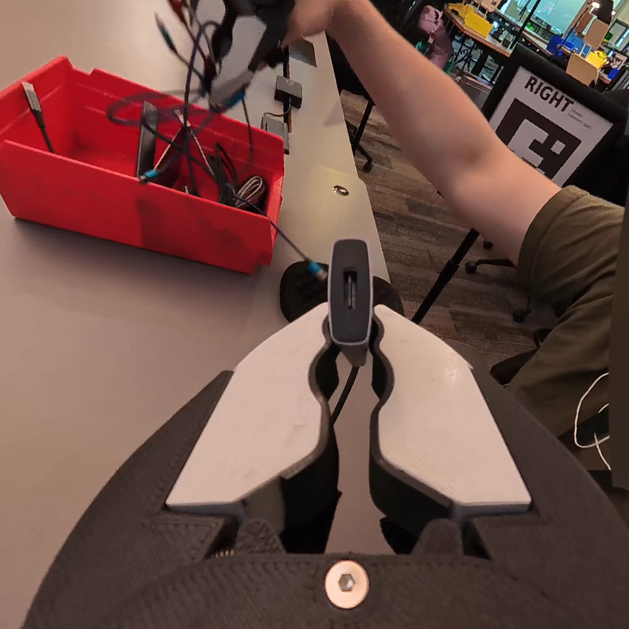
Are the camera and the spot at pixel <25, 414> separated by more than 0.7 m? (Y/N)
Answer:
N
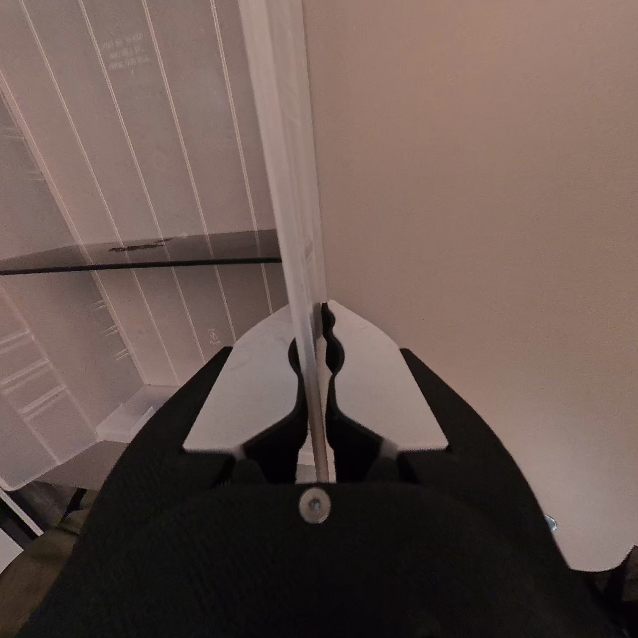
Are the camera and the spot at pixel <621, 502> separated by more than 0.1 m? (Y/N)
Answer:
Y
